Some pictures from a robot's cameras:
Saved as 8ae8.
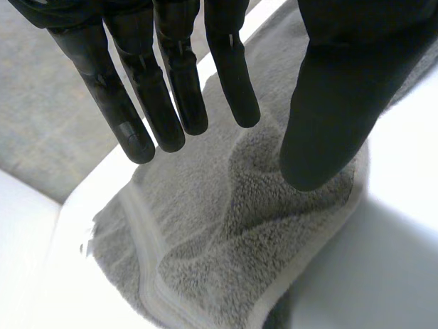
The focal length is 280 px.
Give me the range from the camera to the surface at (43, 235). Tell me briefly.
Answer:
Close to 60 centimeters.
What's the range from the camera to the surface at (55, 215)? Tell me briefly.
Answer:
Maybe 67 centimeters.
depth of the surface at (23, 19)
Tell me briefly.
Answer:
Depth: 57 centimeters.
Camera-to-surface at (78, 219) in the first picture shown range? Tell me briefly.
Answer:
58 centimeters from the camera.
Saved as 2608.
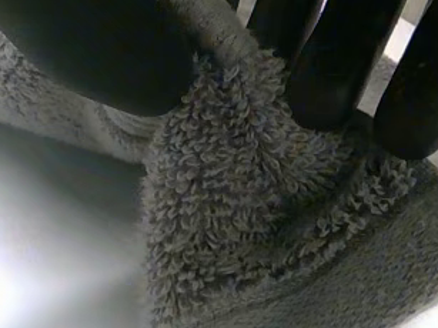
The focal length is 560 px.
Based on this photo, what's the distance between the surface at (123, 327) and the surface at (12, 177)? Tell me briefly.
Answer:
Close to 8 centimeters.
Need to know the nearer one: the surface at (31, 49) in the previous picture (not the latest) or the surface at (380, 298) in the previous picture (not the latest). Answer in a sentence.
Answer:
I'd say the surface at (380, 298) in the previous picture (not the latest).
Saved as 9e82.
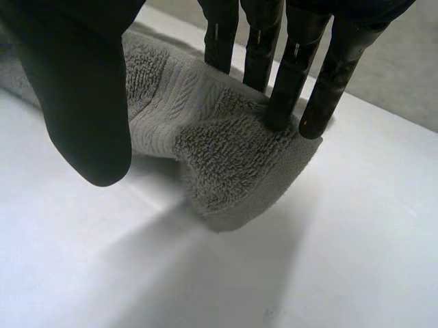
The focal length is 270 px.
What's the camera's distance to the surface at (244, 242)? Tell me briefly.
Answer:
18 centimeters, roughly.
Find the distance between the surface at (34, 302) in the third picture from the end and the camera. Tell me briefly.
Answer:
Roughly 47 centimeters from the viewpoint.
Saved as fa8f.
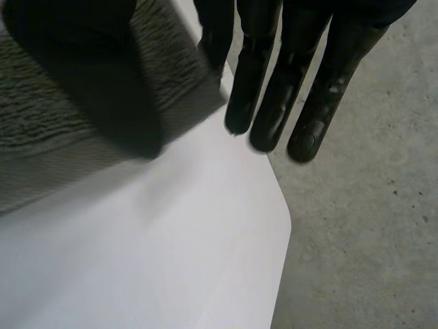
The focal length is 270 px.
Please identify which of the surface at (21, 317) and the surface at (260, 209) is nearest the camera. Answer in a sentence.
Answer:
That would be the surface at (21, 317).
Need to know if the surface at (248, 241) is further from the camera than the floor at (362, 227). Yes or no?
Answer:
no
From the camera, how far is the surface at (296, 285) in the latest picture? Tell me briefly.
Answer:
Somewhere near 67 centimeters.
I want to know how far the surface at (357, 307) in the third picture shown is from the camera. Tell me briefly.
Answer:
Depth: 16 centimeters.
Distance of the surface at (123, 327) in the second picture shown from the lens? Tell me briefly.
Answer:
18 centimeters, roughly.
